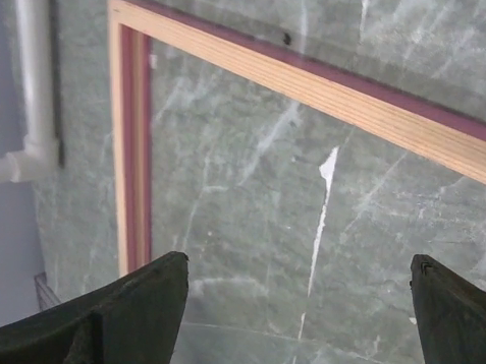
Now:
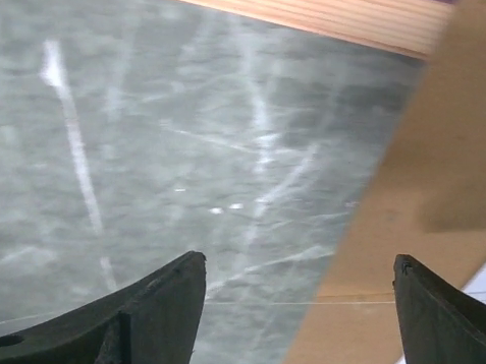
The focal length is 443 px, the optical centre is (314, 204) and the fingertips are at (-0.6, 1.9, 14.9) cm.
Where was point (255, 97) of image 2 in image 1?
out of view
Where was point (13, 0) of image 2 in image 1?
[322, 114]
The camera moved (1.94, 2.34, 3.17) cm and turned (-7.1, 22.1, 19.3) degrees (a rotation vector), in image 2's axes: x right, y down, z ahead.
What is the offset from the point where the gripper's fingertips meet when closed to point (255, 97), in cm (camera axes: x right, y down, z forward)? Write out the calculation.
In image 1: out of view, so can't triangulate
Depth ~ 17.5 cm
Right of the camera = (x - centre x) * depth / focal length = (255 - 314) * 17.5 / 443 = -2.3 cm
Down from the camera = (y - centre y) * depth / focal length = (97 - 204) * 17.5 / 443 = -4.2 cm
Offset = (right, down, depth) - fingertips = (-2.3, -4.2, 17.5) - (-0.6, 1.9, 14.9) = (-1.7, -6.1, 2.6) cm
Between the fingers? no
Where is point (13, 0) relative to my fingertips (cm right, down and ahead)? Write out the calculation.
In image 1: (322, 114)
Lens distortion: small
Without the rotation = (322, 114) rotated by (7.1, -22.1, -19.3) degrees = (98, 79)
Shift in x = 98 - 13 = 85 px
Pixels from centre = 98 - 314 = -216 px
Depth = (focal length * move right - pixels from centre * move ahead) / shift = (443 * 1.94 - (-216) * 3.17) / 85 = (859.42 - (-684.72)) / 85 = 1544.14 / 85 = 18.2 cm
Right of the camera ~ -12.6 cm
Down from the camera ~ -8.5 cm
Offset = (right, down, depth) - fingertips = (-12.6, -8.5, 18.2) - (-0.6, 1.9, 14.9) = (-12.0, -10.4, 3.3) cm
Between the fingers? no
